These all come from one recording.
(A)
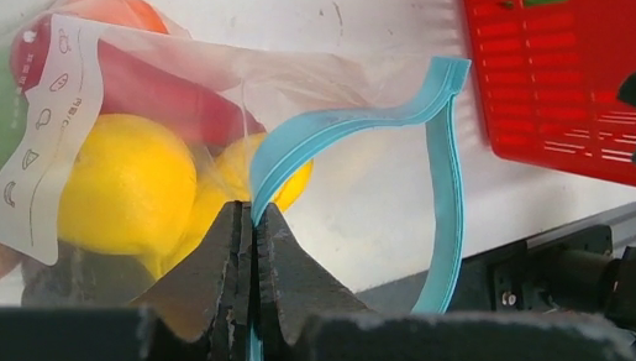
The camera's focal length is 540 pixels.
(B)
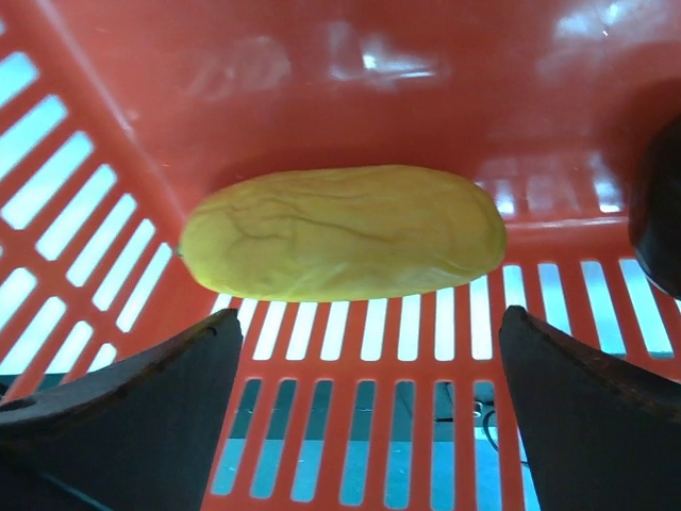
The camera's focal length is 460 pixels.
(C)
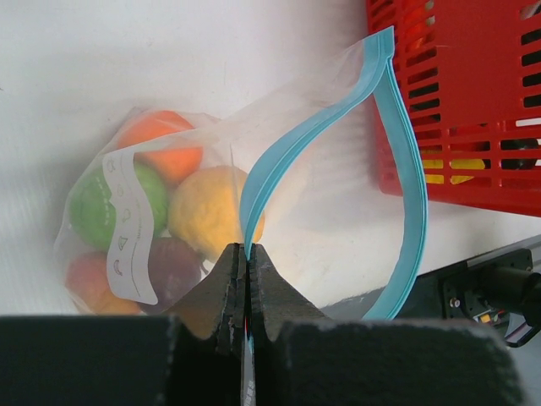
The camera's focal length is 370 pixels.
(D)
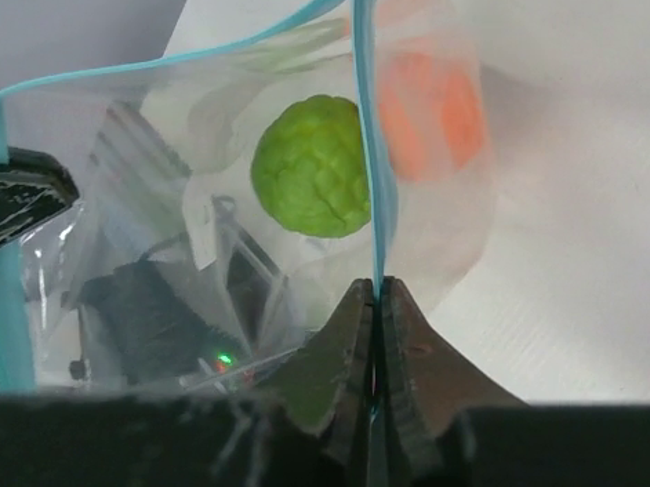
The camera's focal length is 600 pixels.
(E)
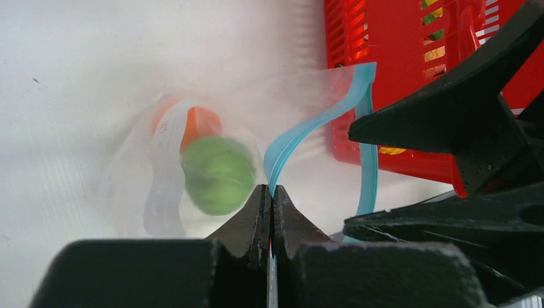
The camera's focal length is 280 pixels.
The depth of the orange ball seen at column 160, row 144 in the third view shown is 28.8 cm.
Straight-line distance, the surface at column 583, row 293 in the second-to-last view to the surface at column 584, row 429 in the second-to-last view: 34.1 cm.
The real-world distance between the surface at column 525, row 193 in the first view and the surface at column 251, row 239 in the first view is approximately 51.1 cm.
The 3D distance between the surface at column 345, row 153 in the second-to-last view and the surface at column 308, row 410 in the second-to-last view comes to 20.8 cm.
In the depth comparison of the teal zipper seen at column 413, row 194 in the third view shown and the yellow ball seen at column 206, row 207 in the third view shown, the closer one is the teal zipper.
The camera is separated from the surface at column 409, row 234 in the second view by 14.5 cm.
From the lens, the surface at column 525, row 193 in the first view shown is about 57.4 cm away.
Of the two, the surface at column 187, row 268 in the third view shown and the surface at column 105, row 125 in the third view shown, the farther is the surface at column 105, row 125 in the third view shown.
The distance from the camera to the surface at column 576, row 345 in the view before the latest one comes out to 34.4 cm.
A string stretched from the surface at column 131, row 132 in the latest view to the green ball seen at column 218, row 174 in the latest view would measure 11.7 cm.
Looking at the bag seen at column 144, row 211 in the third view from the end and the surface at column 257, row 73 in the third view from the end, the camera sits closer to the bag seen at column 144, row 211 in the third view from the end.
